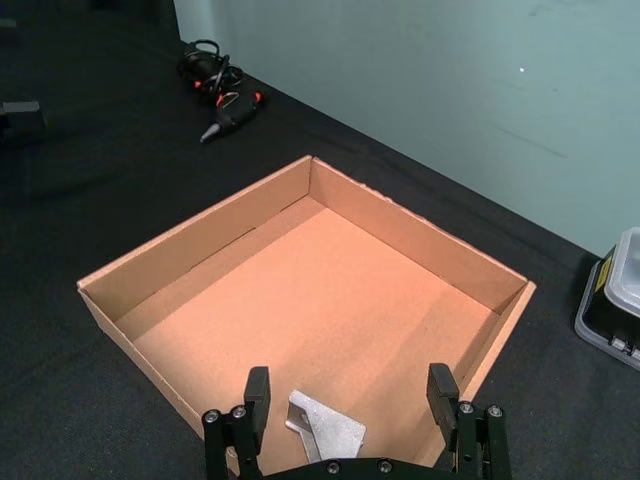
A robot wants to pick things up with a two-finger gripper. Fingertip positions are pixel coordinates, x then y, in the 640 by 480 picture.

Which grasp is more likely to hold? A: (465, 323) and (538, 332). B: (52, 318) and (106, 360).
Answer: A

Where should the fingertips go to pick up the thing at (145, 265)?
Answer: [[167, 433], [200, 401]]

